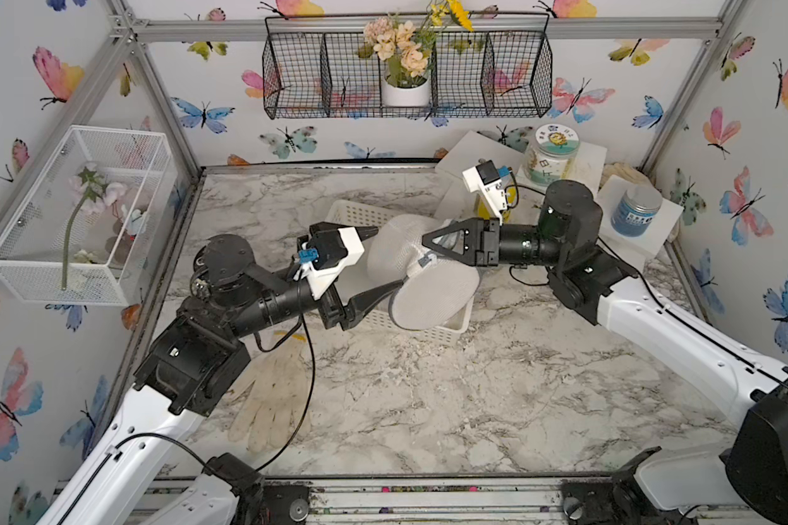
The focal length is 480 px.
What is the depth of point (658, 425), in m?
0.841
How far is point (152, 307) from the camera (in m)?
1.041
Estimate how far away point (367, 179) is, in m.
1.228
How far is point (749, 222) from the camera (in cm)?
91.2
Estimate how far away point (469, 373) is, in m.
0.901
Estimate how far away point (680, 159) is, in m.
1.197
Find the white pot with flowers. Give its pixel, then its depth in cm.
(402, 47), 82.4 cm
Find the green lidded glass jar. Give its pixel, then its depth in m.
(555, 143), 0.836 m
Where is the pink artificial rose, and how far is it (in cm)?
(90, 191), 75.6 cm
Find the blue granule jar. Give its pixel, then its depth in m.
(631, 216), 0.862 m
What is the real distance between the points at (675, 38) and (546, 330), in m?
0.665
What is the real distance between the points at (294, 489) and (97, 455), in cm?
42.7
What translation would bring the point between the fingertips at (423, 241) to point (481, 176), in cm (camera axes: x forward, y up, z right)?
-0.9, 9.1, 8.0
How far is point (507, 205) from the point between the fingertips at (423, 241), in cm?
12.9
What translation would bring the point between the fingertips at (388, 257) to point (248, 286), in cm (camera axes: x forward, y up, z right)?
-12.1, -1.8, -13.5
